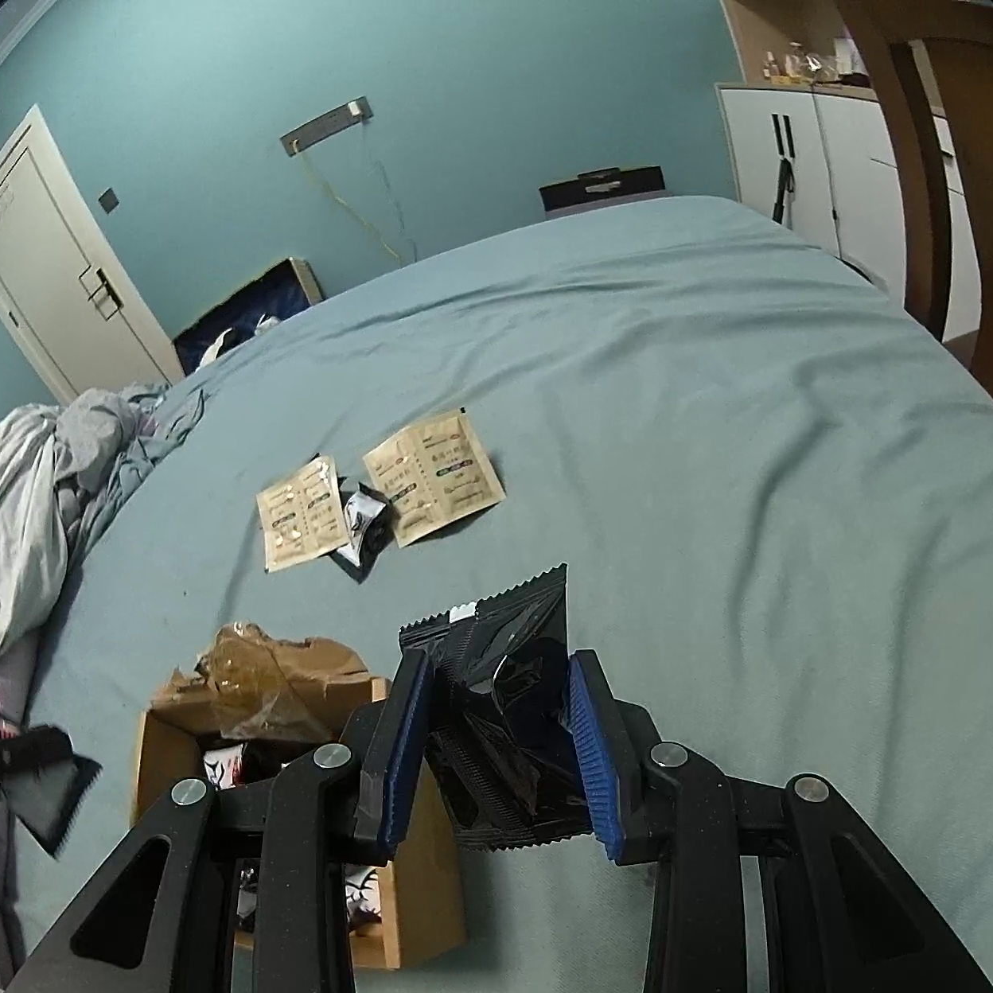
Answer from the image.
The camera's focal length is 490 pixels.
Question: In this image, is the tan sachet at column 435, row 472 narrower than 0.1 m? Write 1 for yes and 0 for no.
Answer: 1

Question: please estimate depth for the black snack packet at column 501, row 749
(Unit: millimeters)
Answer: around 108 mm

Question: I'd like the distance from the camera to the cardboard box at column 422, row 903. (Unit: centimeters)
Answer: around 15.8 cm

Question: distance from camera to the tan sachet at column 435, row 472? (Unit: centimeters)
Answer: around 34.5 cm

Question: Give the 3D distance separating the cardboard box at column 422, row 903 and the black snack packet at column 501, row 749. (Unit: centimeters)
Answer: around 11.5 cm

